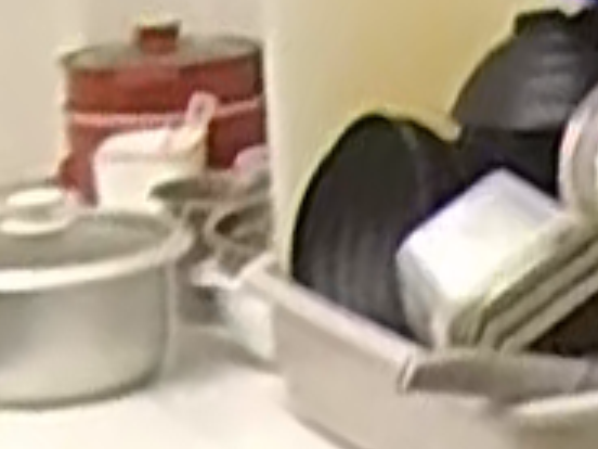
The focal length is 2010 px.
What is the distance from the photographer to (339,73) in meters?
1.46

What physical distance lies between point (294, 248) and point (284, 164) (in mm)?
70

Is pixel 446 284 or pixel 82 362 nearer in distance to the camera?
pixel 446 284

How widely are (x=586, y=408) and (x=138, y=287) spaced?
0.51 meters

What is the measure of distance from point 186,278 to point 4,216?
18.0cm

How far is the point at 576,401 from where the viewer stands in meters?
1.17

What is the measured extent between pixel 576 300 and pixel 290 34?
333 mm

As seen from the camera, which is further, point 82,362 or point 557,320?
point 82,362

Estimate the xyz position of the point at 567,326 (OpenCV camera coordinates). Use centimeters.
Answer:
(15.8, 6.1, 120.4)

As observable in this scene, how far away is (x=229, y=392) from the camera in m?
1.70

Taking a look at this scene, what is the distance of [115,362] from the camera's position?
1.60m

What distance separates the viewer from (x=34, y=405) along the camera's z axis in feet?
5.10

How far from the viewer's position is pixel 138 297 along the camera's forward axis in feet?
5.21

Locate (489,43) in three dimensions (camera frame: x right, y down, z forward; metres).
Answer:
(0.137, -0.130, 1.485)

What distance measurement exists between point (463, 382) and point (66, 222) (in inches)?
19.47

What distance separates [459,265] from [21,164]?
1.33 meters

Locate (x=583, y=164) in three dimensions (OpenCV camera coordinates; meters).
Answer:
(0.170, -0.036, 1.235)

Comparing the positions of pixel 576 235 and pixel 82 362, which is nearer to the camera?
pixel 576 235

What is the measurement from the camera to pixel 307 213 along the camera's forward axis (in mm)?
1417

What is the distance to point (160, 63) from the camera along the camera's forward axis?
2.05 meters

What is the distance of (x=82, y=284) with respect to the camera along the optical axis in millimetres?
1550
